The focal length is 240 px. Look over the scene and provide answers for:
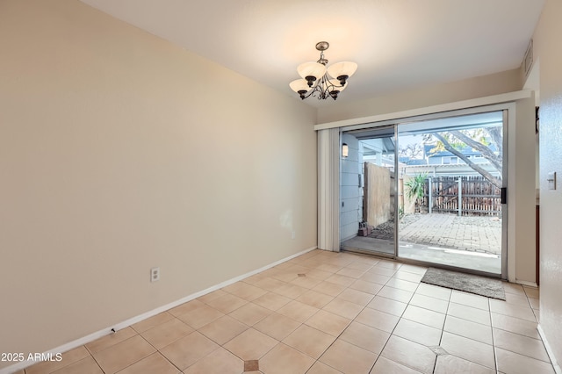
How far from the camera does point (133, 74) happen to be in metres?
2.21

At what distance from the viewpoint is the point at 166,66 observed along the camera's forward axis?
245 cm

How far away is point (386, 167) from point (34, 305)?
202 inches

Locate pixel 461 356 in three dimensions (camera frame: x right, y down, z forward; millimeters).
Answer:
(1300, 1218, 1757)

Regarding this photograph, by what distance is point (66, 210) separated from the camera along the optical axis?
1842 mm

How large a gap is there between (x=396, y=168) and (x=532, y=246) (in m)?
1.88

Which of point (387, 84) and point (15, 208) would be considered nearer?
point (15, 208)

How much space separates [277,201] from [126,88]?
2.37 m

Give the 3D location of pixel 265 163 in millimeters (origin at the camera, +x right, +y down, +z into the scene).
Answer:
(-226, -342, 3582)

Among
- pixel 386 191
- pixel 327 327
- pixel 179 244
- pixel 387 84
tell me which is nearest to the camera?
pixel 327 327

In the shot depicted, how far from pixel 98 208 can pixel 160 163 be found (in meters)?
0.65

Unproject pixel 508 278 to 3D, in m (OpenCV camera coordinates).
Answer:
(2.90, 1.17, 3.10)

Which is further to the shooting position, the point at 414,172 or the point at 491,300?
the point at 414,172

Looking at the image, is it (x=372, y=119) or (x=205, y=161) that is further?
(x=372, y=119)

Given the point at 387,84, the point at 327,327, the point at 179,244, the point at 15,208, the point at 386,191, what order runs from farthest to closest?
the point at 386,191 > the point at 387,84 > the point at 179,244 > the point at 327,327 > the point at 15,208

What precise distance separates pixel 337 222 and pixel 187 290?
2851mm

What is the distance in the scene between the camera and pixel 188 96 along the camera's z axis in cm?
263

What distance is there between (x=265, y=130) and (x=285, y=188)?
98 centimetres

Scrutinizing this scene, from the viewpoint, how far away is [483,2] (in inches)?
76.5

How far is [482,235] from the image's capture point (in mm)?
4684

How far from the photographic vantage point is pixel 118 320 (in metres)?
2.11

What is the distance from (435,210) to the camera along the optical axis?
500 centimetres

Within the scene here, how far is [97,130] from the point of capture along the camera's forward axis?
2.00 m
